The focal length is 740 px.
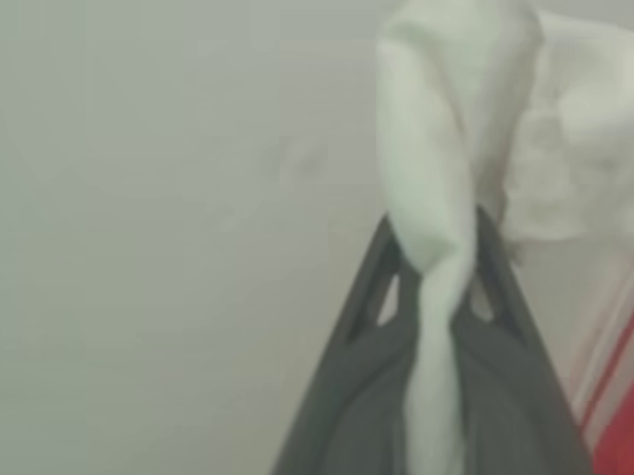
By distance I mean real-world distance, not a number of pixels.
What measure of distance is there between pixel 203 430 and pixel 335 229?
108 millimetres

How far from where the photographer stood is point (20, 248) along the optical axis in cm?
31.6

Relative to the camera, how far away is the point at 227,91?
28.6 cm

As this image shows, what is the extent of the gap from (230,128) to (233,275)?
2.37 inches

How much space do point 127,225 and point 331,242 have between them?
78mm

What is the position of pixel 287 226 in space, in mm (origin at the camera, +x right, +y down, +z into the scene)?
(-11, -5, 303)

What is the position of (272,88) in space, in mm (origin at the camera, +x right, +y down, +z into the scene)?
(-17, -57, 284)

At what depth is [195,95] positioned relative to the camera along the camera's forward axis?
0.942 ft

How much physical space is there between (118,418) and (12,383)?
0.145 ft

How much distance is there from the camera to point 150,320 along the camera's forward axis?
1.061ft

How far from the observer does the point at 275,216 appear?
302 millimetres

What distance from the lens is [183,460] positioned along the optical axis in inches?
13.65

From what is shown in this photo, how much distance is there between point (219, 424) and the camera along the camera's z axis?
0.34m

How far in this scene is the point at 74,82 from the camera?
0.29 meters

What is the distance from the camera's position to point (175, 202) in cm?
30.3

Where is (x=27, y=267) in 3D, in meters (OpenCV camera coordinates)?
(-0.111, 0.011, 0.318)

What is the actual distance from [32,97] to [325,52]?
0.354 ft
